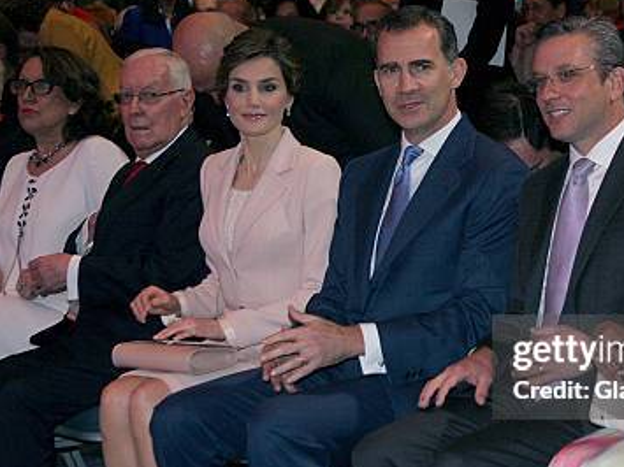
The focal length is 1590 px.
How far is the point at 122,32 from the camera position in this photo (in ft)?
33.8

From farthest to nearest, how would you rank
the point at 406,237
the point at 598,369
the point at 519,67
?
the point at 519,67 > the point at 406,237 > the point at 598,369

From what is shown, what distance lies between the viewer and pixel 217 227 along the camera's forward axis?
424cm

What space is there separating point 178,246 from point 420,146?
874mm

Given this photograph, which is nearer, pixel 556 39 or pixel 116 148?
pixel 556 39

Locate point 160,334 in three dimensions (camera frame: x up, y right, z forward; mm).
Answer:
(-253, -378, 4008)

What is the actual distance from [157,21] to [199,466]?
649 cm

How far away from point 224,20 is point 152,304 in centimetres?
163

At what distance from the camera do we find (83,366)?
433 cm

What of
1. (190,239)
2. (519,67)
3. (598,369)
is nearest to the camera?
(598,369)

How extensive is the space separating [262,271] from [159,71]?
730 mm

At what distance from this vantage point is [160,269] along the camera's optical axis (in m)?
4.41

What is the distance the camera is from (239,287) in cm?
419

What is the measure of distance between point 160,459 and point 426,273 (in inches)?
30.5

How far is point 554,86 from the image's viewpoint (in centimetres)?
356

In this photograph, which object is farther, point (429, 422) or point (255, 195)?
point (255, 195)

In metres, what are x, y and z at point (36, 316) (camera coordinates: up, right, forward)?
(-0.25, -0.81, 4.72)

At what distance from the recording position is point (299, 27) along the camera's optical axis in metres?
5.61

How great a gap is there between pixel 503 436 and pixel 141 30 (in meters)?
7.13

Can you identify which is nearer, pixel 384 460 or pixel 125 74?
pixel 384 460

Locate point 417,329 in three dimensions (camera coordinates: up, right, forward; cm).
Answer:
(-22, 24, 362)

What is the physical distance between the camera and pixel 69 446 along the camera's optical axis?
4663 mm

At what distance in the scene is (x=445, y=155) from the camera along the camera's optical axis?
12.5ft
